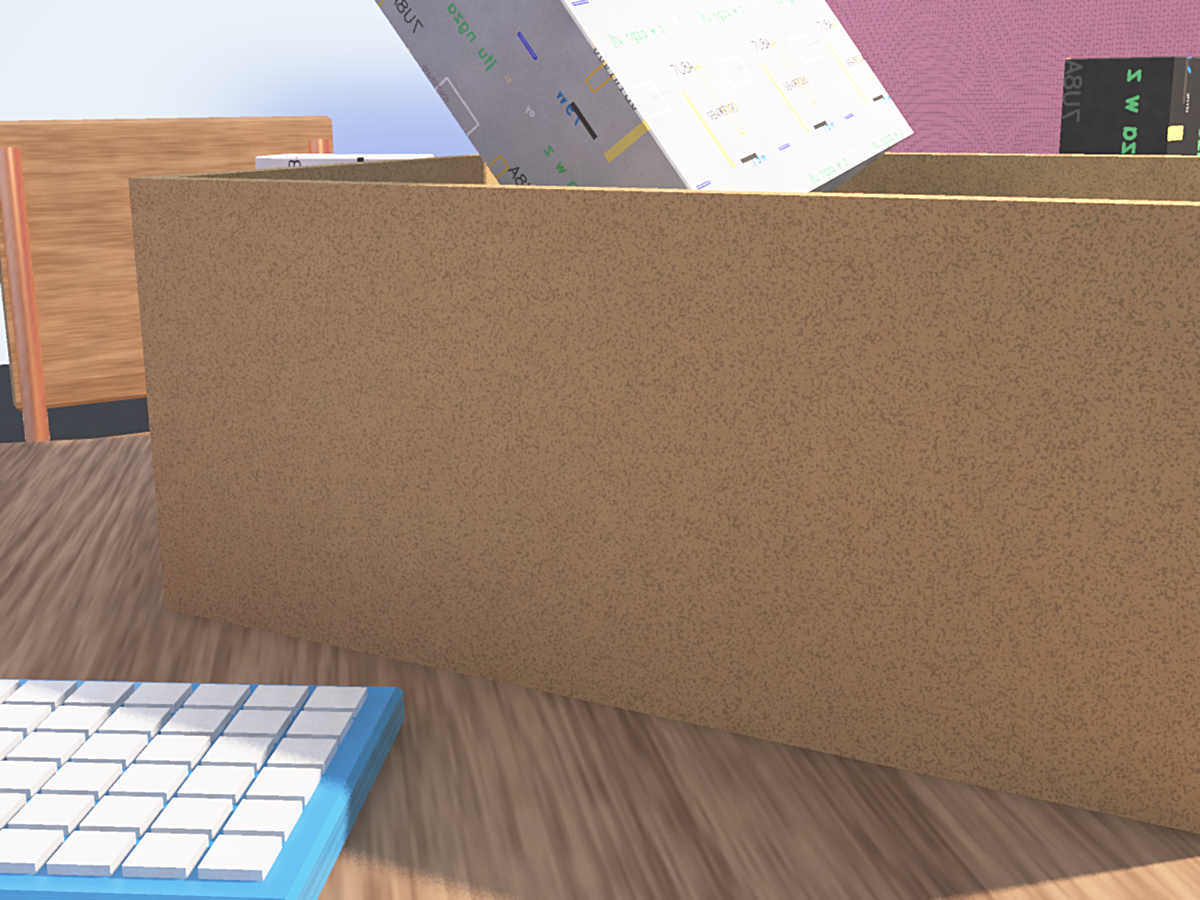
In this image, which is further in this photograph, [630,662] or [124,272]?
[124,272]

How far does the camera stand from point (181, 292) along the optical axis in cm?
53.5

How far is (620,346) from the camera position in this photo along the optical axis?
0.449 m

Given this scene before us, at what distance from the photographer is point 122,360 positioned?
1.786 m

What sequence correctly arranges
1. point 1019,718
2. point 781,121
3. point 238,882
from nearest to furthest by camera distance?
point 238,882, point 1019,718, point 781,121

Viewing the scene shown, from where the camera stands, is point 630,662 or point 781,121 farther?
point 781,121

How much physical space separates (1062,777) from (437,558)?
21.8 cm

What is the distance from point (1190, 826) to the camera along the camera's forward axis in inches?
15.55

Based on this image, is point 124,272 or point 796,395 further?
point 124,272

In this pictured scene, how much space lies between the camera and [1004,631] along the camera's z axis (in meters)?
0.409

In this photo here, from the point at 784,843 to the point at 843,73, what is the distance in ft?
1.143

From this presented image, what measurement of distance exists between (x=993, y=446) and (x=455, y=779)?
0.607 feet

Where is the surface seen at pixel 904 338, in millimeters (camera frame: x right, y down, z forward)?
(86, -31, 404)

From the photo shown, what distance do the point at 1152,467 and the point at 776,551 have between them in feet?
0.369

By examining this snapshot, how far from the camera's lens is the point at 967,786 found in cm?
42.4

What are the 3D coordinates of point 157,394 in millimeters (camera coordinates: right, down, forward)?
(-170, -21, 552)

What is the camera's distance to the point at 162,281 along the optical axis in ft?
1.765

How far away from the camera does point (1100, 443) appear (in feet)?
1.261

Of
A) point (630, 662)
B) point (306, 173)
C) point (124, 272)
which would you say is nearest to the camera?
point (630, 662)

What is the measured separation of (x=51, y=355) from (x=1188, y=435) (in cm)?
159.6

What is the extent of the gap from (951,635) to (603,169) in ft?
0.621

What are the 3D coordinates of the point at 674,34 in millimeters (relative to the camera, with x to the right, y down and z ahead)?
(27, -148, 512)

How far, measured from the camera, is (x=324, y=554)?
1.732 feet
